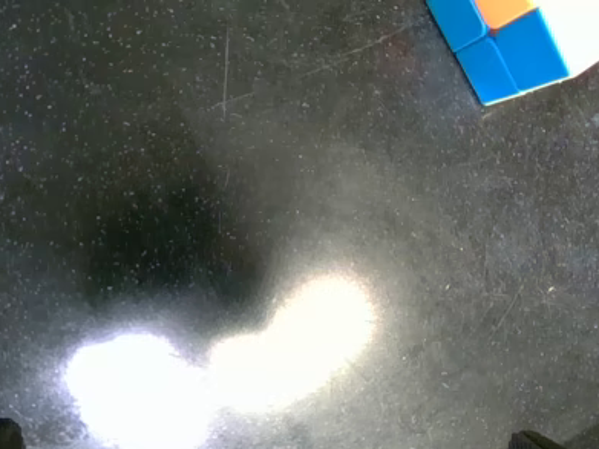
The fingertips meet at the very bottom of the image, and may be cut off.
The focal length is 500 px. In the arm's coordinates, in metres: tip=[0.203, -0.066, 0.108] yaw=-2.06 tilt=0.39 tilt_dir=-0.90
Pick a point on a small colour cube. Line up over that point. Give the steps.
Small colour cube: at (527, 43)
Spot straight below the gripper: (227, 321)
Offset right in the picture: about 0.098 m
Offset up in the picture: about 0.102 m
Picture right, in the arm's axes = (cos(yaw), sin(yaw)) = (cos(-2.06), sin(-2.06)) = (-0.470, -0.883)
Picture up, in the arm's axes = (-sin(yaw), cos(yaw)) = (0.883, -0.470)
Move = offset right * picture right + offset up * picture up = 0.098 * (-0.470, -0.883) + 0.102 * (0.883, -0.470) = (0.044, -0.134) m
Target = tip + move = (0.203, -0.066) + (0.044, -0.134) = (0.247, -0.200) m
Length of the move = sqrt(0.044^2 + (-0.134)^2) = 0.141 m
Lined up before moving (within 0.02 m)? 0.141 >= 0.02, so no
